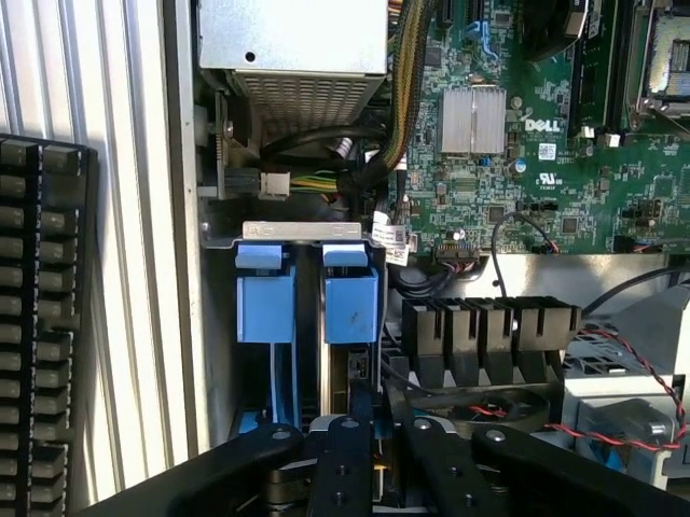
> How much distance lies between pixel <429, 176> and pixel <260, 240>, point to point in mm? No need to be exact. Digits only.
176
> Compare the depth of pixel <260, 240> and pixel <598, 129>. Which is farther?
pixel <598, 129>
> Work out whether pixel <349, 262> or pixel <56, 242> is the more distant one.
pixel <56, 242>
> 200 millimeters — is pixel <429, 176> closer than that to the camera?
no
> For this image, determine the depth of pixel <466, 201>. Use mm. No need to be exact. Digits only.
306
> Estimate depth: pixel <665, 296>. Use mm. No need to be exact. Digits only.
261
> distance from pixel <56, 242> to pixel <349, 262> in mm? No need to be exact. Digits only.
218
